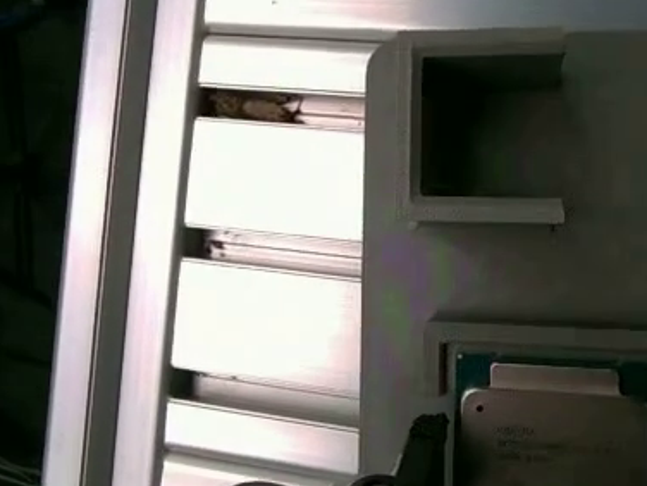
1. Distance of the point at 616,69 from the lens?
15.7 cm
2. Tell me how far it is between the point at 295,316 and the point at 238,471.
4.7 cm
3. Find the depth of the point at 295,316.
19.1 cm
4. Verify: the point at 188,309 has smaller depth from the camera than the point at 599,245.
No
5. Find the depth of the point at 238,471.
19.8 cm
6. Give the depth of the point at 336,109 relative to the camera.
18.7 cm
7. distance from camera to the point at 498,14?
17.2 cm
